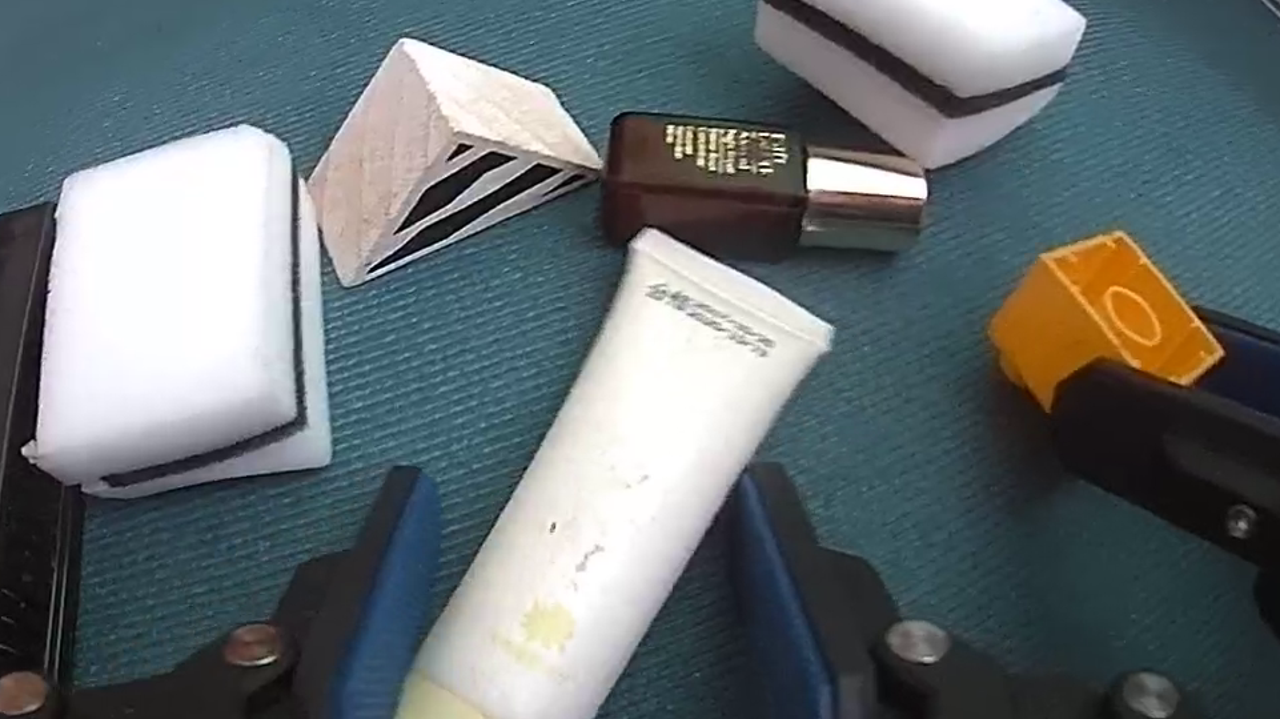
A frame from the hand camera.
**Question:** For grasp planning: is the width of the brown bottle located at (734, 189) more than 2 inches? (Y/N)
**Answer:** N.

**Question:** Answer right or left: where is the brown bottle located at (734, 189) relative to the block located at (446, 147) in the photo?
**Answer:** Right.

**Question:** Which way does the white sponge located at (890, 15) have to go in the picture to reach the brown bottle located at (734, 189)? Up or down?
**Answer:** Down.

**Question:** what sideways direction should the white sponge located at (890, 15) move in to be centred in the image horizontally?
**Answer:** Left.

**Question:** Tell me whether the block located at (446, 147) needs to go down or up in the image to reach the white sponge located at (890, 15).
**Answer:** Up.

